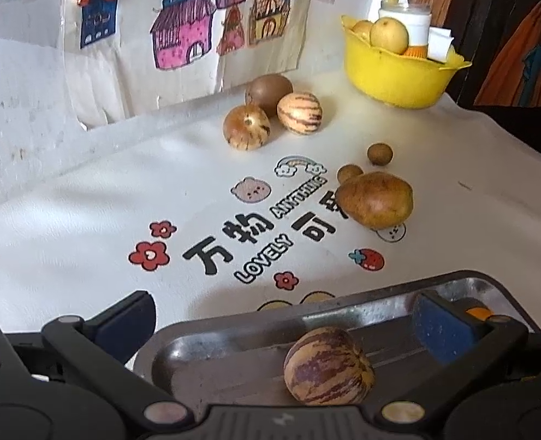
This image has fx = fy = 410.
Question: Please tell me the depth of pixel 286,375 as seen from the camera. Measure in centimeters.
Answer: 20.8 cm

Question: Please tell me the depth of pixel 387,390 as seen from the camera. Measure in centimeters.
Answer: 24.2 cm

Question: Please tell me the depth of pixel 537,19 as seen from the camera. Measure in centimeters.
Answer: 82.7 cm

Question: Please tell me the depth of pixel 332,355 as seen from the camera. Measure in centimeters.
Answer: 20.0 cm

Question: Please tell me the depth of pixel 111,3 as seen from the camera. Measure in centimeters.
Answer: 29.5 cm

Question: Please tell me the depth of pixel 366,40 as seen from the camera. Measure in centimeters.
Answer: 55.7 cm

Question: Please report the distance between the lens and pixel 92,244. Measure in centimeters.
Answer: 29.8 cm

